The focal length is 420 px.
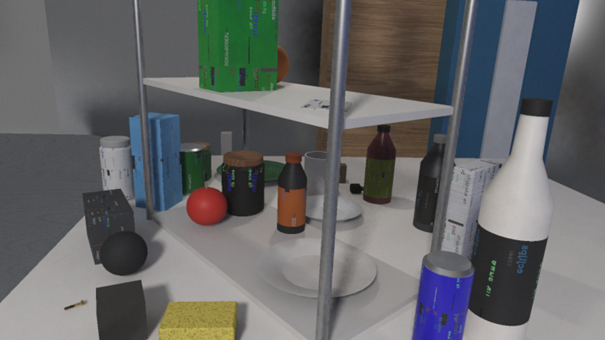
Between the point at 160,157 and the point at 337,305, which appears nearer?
the point at 337,305

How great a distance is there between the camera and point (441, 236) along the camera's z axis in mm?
598

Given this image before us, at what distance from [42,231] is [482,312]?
8.702ft

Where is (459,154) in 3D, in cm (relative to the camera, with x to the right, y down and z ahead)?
(65.3, -6.6, 174.1)

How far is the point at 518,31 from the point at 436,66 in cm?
32.1

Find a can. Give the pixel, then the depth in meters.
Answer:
(192, 167), 0.962 meters

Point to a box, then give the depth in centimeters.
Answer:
(466, 204), 68.2 centimeters

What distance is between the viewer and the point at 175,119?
2.878 feet

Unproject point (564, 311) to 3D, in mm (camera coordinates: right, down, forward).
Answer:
(372, 201, 595)

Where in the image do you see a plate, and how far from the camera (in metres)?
[303, 265], 0.660 metres

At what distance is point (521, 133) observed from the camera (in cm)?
46.0

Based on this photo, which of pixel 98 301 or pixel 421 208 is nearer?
pixel 98 301

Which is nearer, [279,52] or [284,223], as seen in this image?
[279,52]

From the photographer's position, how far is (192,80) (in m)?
0.758

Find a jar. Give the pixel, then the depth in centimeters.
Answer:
(243,182), 82.0 centimeters

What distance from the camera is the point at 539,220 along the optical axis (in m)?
0.456

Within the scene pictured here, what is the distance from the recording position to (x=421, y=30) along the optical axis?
1.689 meters

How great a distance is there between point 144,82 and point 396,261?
548mm

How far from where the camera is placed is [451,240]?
2.338 feet

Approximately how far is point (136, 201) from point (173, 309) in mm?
445

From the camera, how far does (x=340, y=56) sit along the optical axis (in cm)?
38.3
